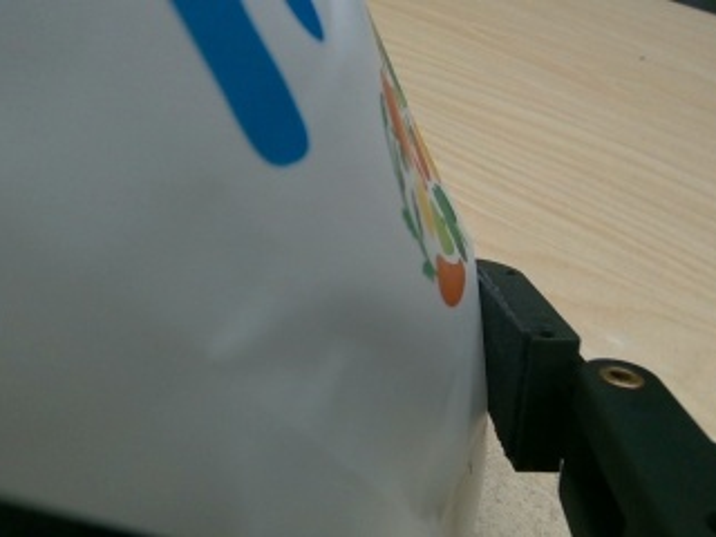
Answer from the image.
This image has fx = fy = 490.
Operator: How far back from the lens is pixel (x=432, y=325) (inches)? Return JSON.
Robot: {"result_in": 3.0}
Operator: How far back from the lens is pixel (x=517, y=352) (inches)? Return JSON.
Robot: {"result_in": 3.1}
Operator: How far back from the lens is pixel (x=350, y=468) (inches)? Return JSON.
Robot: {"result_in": 2.5}
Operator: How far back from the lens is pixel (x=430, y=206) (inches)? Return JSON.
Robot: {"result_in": 3.2}
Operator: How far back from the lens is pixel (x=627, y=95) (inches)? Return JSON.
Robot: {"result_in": 11.1}
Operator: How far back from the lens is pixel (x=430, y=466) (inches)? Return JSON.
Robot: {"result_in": 3.0}
